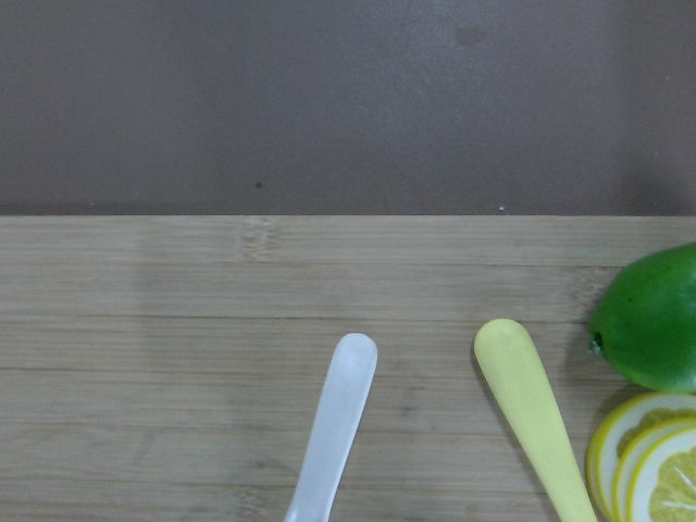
**Question:** How far does the camera sit from pixel <402, 368>? No need to be exact. Answer in a sentence.
**Answer:** Its depth is about 20 cm.

**Question:** what depth is pixel <456, 298> at
No need to be exact. Answer in a sentence.
**Answer:** The camera is 20 cm from pixel <456, 298>.

**Question:** If I'm looking through this camera, how far away is pixel <269, 129>? No need to be exact. Tell me briefly.
**Answer:** 22 cm, roughly.

**Question:** Please tell me the depth of pixel <190, 74> as seen from the camera. No need to be exact. Answer in a sentence.
**Answer:** Its depth is about 23 cm.

